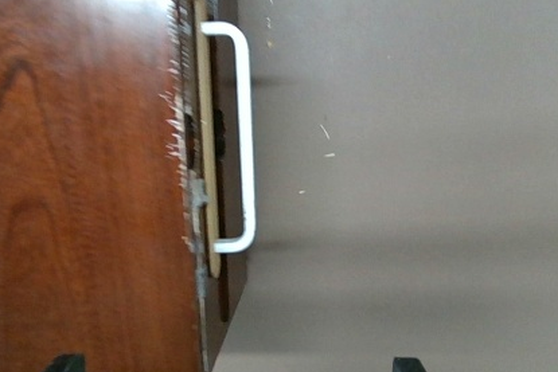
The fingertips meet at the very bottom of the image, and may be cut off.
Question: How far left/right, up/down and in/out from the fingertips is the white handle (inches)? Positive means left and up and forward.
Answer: 1, 6, 8

